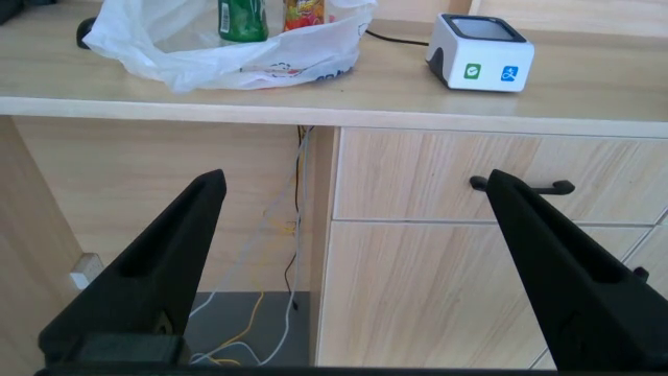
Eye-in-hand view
**Does the gap between the lens and the drawers seen at [419, 179] exceed 0.3 meters? Reply YES or NO.**
YES.

**which is deeper point [331, 334] or point [628, 91]
Use a full sentence.**
Comparing how far point [331, 334] and point [628, 91] are from the camera, the farther is point [331, 334].

**Can you estimate how far point [571, 90] is from the drawers seen at [419, 179]? Use a full sentence.**
The distance of the drawers seen at [419, 179] from point [571, 90] is about 0.235 meters.

**How distant is point [504, 62] from point [459, 266]? Use a full sentence.**
The straight-line distance between point [459, 266] and point [504, 62] is 0.304 meters.

**For this image, determine the depth of point [459, 266]. Use a full sentence.**
From where the picture was taken, point [459, 266] is about 0.536 meters away.

